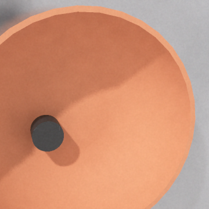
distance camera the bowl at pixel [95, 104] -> 211 millimeters.
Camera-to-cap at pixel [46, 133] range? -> 191 millimeters.
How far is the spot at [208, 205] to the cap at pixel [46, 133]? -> 158 millimeters.
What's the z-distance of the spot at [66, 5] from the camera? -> 193 millimeters.
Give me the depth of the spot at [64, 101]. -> 204 millimeters.
